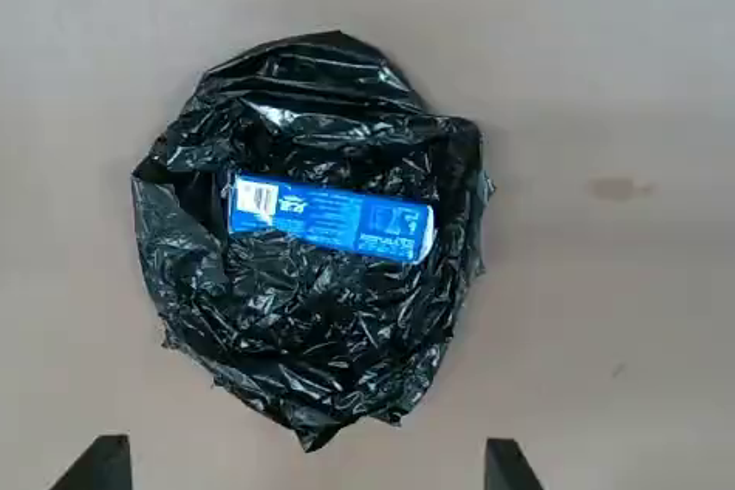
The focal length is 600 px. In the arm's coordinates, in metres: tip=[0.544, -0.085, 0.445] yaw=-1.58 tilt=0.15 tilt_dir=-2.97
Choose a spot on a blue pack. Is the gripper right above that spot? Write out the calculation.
Blue pack: pixel (330, 215)
Spot straight below the gripper: (328, 191)
Offset right in the picture ≈ 0.000 m
Offset up in the picture ≈ -0.021 m
Picture right, in the arm's axes = (cos(yaw), sin(yaw)) = (cos(-1.58), sin(-1.58)) = (-0.009, -1.000)
Picture up, in the arm's axes = (-sin(yaw), cos(yaw)) = (1.000, -0.009)
Move = offset right · picture right + offset up · picture up = 0.000 · (-0.009, -1.000) + (-0.021) · (1.000, -0.009) = (-0.021, 0.000) m
New position = tip + move = (0.544, -0.085) + (-0.021, 0.000) = (0.523, -0.085) m
Length of the move = √((-0.021)² + 0.000²) = 0.021 m
Lined up (within 0.02 m)? 0.021 ≥ 0.02, so no
